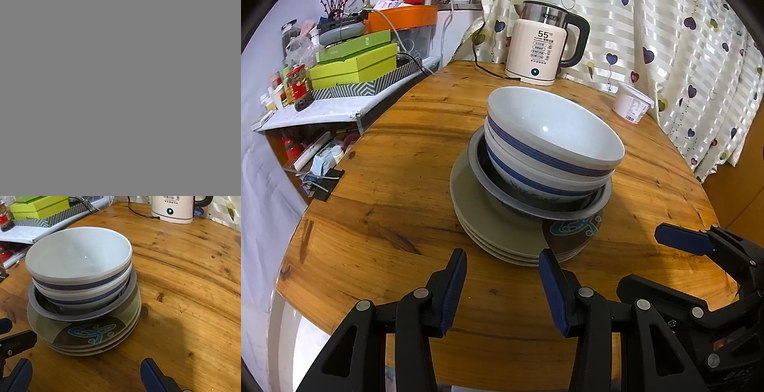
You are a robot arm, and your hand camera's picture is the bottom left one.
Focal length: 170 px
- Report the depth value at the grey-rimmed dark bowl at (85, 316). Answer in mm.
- In camera coordinates, the grey-rimmed dark bowl at (85, 316) has a depth of 146 mm.
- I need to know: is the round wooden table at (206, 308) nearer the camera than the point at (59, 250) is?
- no
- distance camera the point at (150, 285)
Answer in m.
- From the viewpoint of this photo, the point at (150, 285) is 0.26 m away.
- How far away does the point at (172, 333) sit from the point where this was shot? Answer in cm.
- In this image, the depth of the point at (172, 333) is roughly 20 cm.
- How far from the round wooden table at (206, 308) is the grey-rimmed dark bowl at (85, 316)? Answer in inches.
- The distance from the grey-rimmed dark bowl at (85, 316) to the round wooden table at (206, 308) is 7 in.
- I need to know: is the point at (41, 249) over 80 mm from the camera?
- yes
